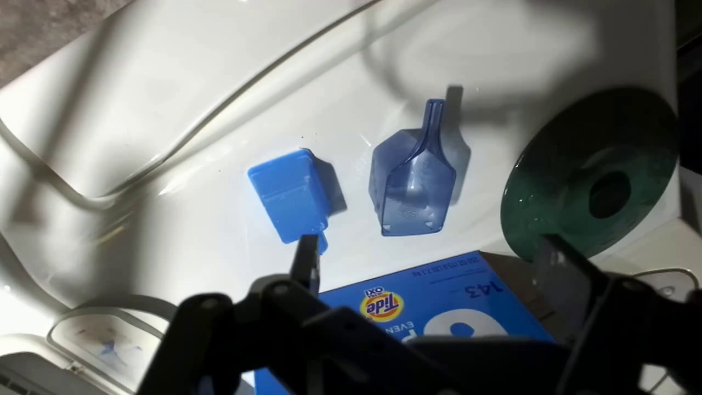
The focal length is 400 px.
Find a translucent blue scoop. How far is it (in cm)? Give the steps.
Location: (413, 173)
Edge pixels: (403, 129), (420, 234)
Span in pixels = sqrt((420 - 403)^2 + (234 - 129)^2) = 106 px
Real span: about 10.1 cm
Depth = focal length * real span / span in pixels = 400 * 10.1 / 106 = 38.1 cm
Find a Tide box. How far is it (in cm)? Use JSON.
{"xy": [447, 297], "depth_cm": 44.1}
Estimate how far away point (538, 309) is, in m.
0.578
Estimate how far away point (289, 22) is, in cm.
33.9
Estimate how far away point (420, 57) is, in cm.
37.1
